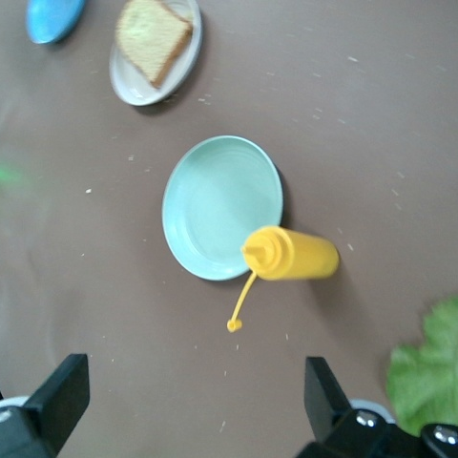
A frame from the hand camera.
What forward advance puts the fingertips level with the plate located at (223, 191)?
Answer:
372 millimetres
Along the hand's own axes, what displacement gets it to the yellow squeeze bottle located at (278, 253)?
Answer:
right by 57 millimetres; up by 23 millimetres; forward by 153 millimetres
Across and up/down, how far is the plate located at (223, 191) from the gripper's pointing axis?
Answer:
right by 13 millimetres; up by 73 millimetres
